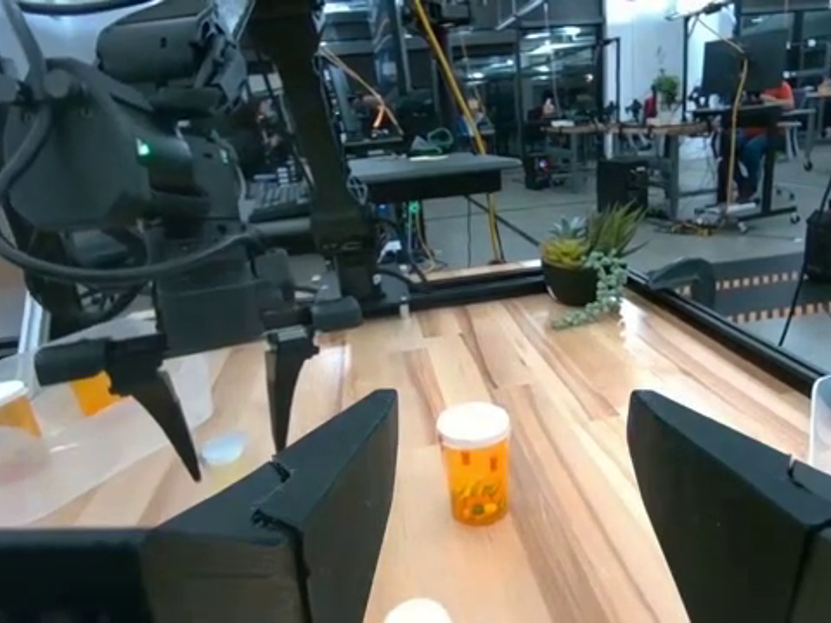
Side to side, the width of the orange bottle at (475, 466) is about 4.1 cm.
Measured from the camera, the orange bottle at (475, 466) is 34.3 cm away.
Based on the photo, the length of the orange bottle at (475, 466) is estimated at 7.7 cm.
